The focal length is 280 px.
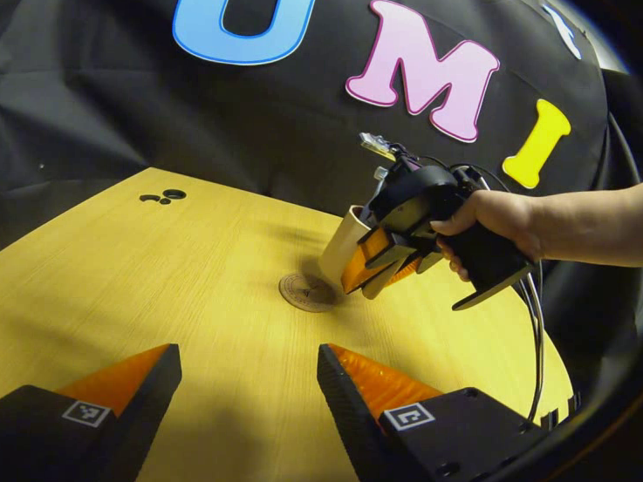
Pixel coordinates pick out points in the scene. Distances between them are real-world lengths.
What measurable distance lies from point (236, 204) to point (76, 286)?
15.78 inches

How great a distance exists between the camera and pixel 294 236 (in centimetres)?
54.3

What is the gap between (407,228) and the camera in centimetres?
28.6

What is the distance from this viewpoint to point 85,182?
1.644 feet

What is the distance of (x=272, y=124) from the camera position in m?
0.55

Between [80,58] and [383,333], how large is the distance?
884 millimetres

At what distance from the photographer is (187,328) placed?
264 mm

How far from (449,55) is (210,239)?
686mm

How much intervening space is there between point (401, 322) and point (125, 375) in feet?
1.28

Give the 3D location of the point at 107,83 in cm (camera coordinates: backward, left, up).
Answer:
(-39.4, 45.5, 41.2)

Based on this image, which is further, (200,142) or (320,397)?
(200,142)

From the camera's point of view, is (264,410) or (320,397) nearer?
(264,410)

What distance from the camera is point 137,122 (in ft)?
1.61

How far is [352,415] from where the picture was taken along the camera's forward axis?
9.3 centimetres

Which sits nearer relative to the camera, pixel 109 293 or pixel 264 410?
pixel 264 410

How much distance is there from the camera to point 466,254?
0.25 meters

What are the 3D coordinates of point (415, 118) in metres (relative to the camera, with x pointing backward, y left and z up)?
(-0.552, -0.228, 0.299)
